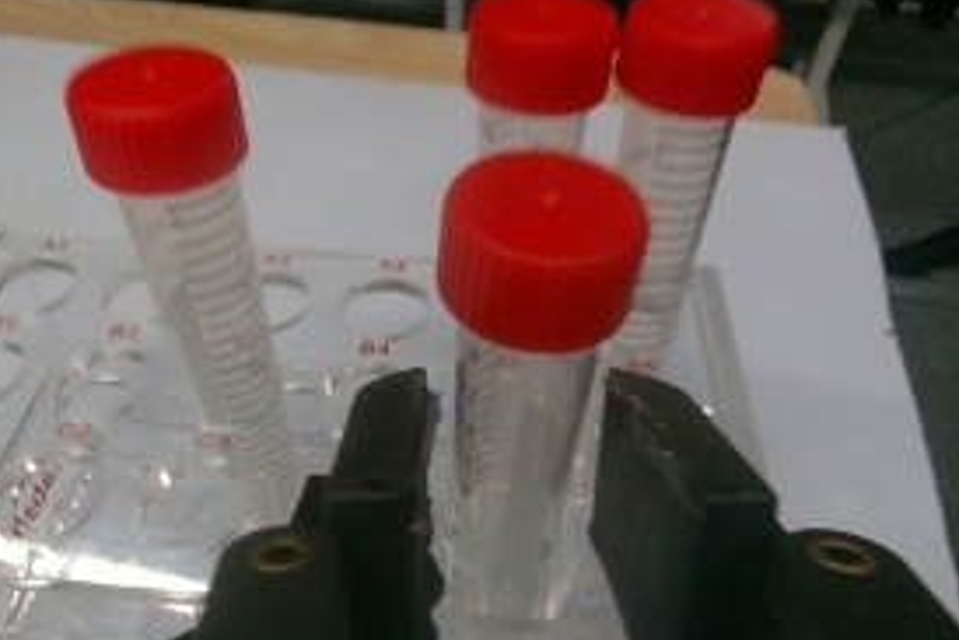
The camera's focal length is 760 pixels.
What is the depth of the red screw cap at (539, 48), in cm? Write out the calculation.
True size ≈ 2.0 cm
Endpoints: (471, 42), (614, 55)
Size in pixels = √((614 − 471)² + (55 − 42)²) = 144 px
Depth = focal length × true size ÷ size in pixels = 760 × 2.0 ÷ 144 = 10.6 cm
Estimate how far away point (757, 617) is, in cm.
7.5
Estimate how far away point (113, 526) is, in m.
0.122
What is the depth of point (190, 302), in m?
0.110
